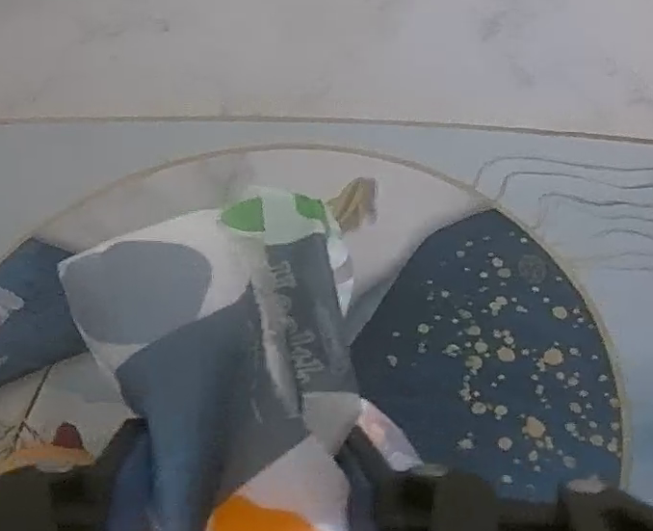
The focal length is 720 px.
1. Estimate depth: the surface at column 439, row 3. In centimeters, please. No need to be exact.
41 centimeters
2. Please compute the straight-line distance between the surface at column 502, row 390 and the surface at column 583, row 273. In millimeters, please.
65 millimeters
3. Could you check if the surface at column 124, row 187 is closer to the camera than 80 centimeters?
yes
